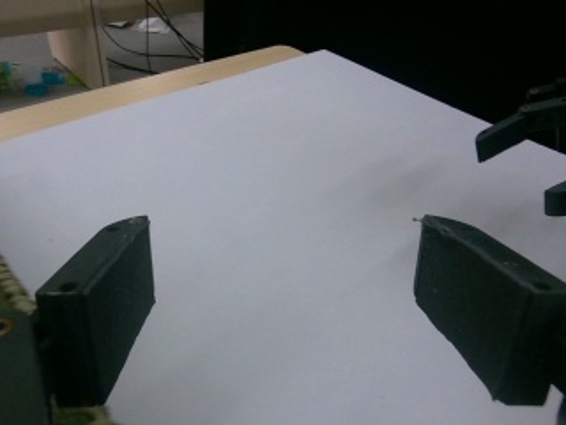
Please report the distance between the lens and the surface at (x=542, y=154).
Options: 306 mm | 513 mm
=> 513 mm
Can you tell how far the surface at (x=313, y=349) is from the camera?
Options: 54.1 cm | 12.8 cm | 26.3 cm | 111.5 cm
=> 26.3 cm
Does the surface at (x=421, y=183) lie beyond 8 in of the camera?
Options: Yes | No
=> Yes
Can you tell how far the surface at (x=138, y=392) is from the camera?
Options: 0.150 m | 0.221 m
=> 0.221 m
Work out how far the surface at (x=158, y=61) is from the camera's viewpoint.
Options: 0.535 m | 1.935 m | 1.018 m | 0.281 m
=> 1.935 m
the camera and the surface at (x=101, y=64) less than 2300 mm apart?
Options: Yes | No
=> Yes
